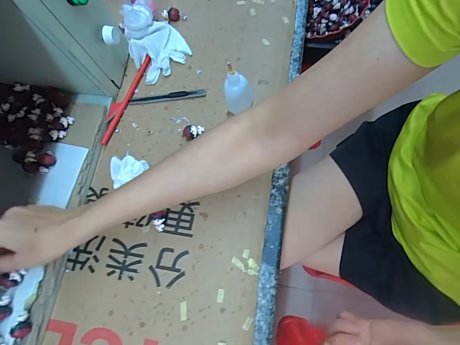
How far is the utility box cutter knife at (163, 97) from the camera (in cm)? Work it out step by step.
Edges: (129, 101), (206, 92)
True size across the line of sight ≈ 12.1 cm
Apparent size = √((206 - 129)² + (101 - 92)²) = 78 px
Focal length ≈ 290 px
Distance = focal length × true size / apparent size = 290 × 12.1 / 78 = 45.0 cm
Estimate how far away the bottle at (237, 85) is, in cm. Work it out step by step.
Edges: (228, 62), (239, 113)
True size across the line of sight ≈ 7.3 cm
Apparent size = √((239 - 228)² + (113 - 62)²) = 52 px
Distance = focal length × true size / apparent size = 290 × 7.3 / 52 = 40.7 cm
